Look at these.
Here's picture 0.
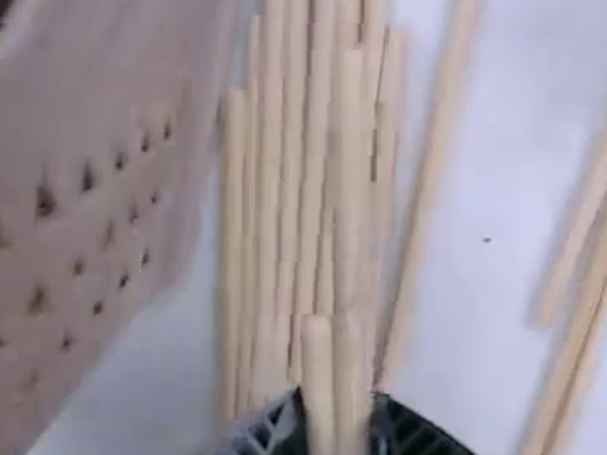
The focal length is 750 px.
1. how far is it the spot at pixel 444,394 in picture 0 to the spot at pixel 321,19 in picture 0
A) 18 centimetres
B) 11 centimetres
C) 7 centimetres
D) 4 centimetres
B)
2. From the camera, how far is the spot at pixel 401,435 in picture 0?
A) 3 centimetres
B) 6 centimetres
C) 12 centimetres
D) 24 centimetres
C)
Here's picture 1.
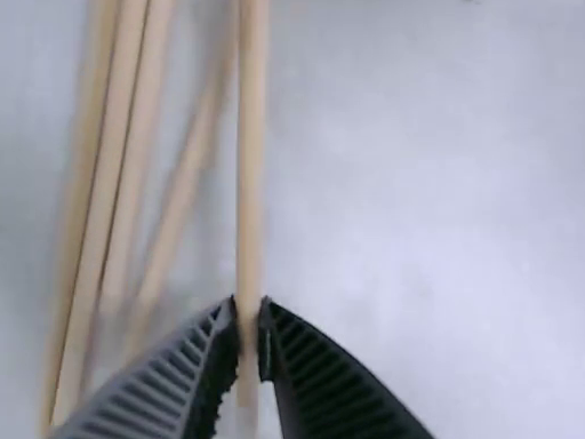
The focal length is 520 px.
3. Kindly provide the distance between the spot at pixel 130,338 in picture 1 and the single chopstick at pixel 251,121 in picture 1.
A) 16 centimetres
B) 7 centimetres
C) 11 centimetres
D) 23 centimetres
B)
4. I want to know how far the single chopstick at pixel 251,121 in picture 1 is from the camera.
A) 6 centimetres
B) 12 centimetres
B)
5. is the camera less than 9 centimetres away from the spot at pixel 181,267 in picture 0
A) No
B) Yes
A)
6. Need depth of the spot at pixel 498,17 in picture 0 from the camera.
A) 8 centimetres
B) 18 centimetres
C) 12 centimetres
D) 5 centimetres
B)
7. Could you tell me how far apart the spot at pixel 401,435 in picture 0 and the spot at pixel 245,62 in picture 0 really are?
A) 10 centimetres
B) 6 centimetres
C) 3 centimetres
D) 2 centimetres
A)
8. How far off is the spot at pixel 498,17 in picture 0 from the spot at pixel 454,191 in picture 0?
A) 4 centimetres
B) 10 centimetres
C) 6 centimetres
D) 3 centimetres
A)
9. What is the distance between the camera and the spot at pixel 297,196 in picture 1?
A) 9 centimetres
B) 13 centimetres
B)
